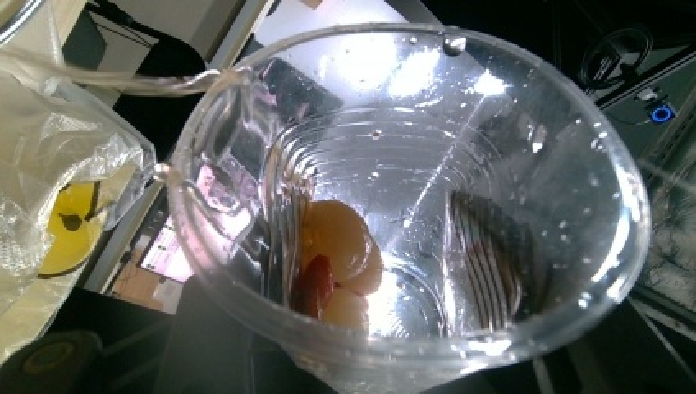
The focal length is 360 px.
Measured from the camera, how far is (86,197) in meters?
0.246

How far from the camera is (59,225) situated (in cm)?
24.6

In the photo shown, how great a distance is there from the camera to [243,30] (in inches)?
58.19

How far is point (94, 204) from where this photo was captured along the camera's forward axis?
25.1 centimetres

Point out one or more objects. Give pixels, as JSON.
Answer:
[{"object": "clear plastic cup", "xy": [411, 189]}]

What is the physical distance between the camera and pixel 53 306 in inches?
10.22

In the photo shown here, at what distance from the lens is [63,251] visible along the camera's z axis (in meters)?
0.250

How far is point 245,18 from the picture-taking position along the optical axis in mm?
1484

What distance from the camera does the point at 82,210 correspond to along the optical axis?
0.248 meters
